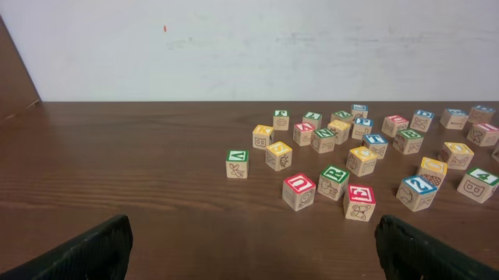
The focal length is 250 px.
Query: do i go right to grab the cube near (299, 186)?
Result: yes
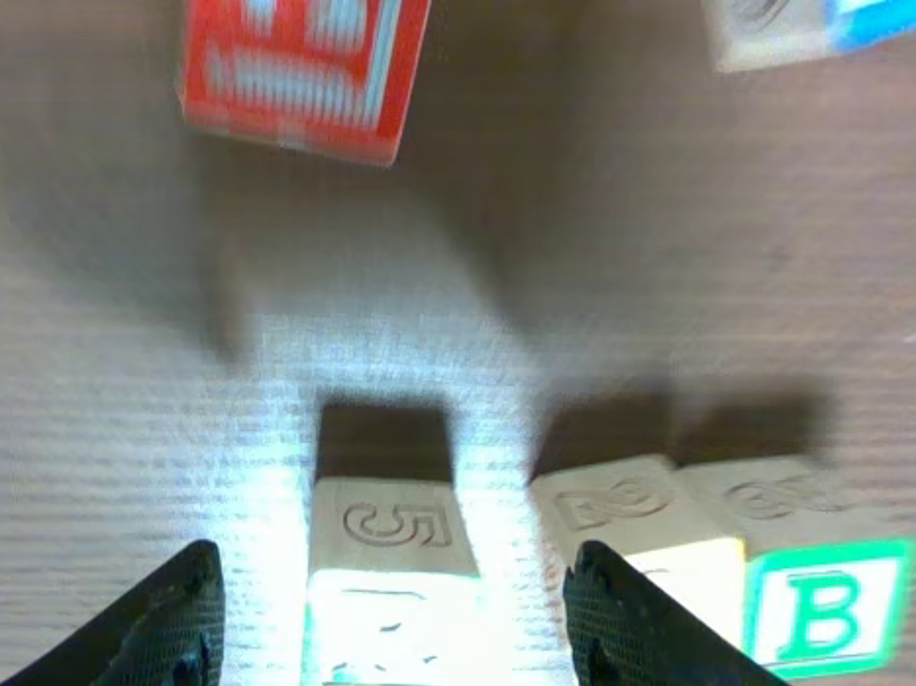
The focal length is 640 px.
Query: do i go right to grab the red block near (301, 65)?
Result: no
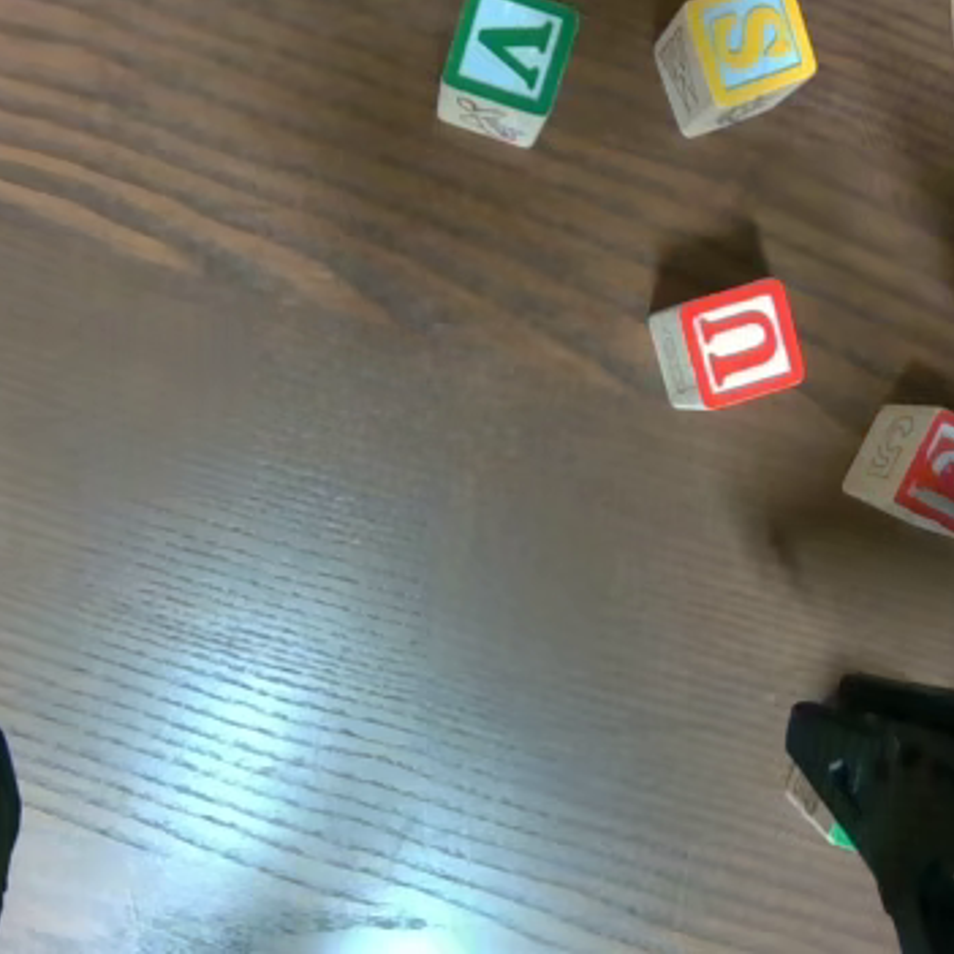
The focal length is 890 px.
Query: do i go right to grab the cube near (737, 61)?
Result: yes
